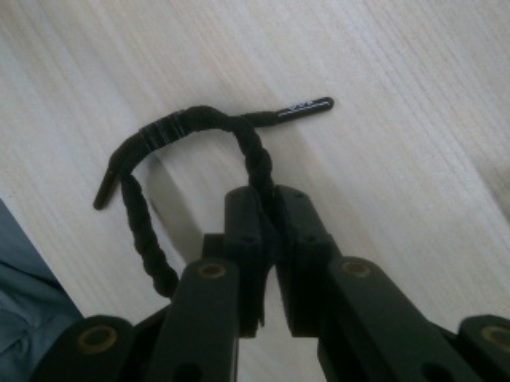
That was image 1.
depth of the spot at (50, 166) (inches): 4.9
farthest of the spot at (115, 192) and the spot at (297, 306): spot at (115, 192)
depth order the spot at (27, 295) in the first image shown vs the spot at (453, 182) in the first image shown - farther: spot at (27, 295) in the first image shown
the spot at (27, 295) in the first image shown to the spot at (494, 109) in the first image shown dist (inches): 9.7
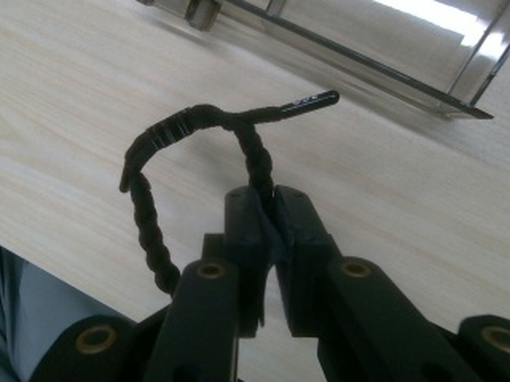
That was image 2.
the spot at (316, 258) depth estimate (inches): 2.9
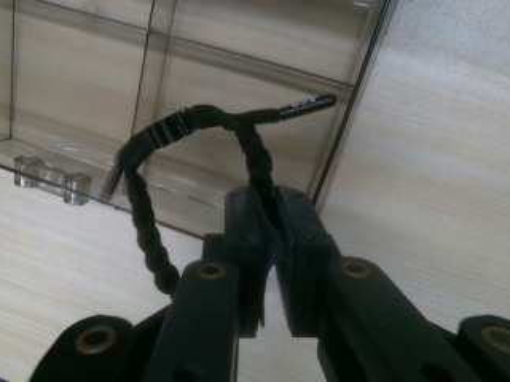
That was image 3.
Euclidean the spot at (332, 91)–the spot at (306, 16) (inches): 1.1
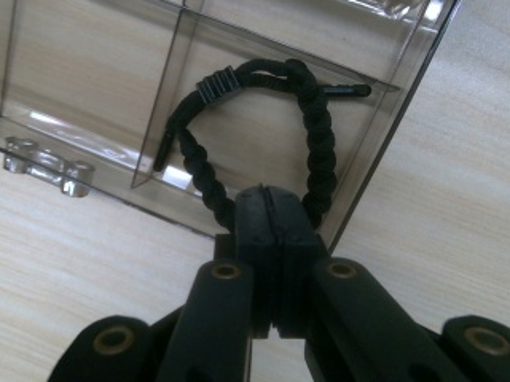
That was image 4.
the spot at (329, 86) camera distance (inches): 5.0
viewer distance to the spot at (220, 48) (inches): 5.0
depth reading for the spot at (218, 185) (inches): 4.4
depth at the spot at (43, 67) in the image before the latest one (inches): 5.8
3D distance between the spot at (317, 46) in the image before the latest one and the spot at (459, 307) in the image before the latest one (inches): 4.8
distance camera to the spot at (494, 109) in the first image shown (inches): 4.2
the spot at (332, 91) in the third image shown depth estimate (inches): 5.3
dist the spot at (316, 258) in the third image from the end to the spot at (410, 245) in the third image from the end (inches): 3.6
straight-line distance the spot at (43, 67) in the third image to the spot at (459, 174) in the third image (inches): 7.0
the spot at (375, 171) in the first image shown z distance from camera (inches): 4.5
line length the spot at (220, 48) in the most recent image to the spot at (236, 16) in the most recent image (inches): 0.5
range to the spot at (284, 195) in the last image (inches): 3.9
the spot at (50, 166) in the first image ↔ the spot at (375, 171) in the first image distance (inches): 4.6
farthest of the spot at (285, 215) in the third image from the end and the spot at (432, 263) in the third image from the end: spot at (432, 263) in the third image from the end
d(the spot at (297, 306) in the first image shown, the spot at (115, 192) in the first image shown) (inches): 3.3
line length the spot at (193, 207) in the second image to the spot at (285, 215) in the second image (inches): 3.2
